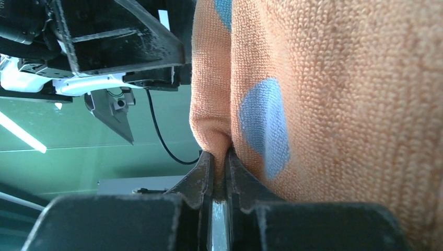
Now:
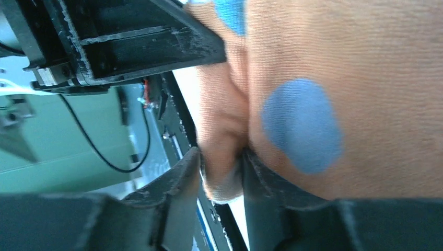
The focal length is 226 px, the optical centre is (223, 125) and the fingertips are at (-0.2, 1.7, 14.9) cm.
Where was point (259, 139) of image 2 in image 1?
[238, 140]
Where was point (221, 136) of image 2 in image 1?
[210, 134]
